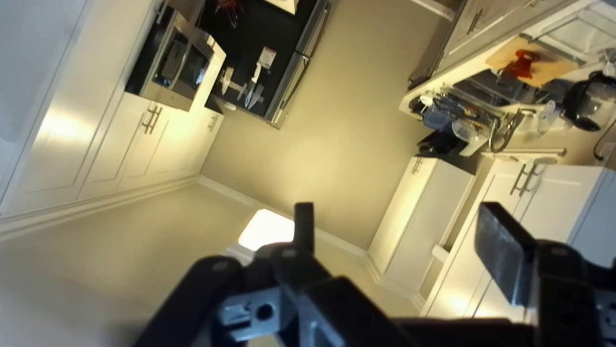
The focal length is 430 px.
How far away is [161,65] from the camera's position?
76.77 inches

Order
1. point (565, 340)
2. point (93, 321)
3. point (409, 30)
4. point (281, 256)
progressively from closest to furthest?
1. point (565, 340)
2. point (281, 256)
3. point (93, 321)
4. point (409, 30)

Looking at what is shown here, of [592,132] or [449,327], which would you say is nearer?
[449,327]

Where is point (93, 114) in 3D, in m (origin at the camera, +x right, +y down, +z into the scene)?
(-0.828, -0.226, 1.683)

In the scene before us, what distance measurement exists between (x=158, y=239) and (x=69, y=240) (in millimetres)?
472

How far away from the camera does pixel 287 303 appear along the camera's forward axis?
9.3cm

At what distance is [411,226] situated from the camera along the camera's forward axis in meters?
3.318

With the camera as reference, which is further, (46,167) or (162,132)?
(162,132)

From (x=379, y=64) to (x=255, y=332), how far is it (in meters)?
4.110

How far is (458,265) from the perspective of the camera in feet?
7.265

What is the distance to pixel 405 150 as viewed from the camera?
4.034 meters

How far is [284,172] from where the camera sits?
4000 millimetres

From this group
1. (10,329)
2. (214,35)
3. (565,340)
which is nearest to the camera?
(565,340)

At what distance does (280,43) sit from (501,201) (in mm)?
2003

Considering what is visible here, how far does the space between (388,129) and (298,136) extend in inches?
33.65

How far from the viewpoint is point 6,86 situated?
134.5cm

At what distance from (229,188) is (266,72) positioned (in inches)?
48.08

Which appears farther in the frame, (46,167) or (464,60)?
(464,60)

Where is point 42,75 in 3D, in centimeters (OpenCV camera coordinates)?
(-81.7, -30.2, 135.2)

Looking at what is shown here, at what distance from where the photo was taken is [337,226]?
4.017 meters

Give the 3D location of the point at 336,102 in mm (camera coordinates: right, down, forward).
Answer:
(269, -669, 4011)

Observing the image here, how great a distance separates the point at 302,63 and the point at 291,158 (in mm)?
987

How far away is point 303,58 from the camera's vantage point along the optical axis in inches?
130.24
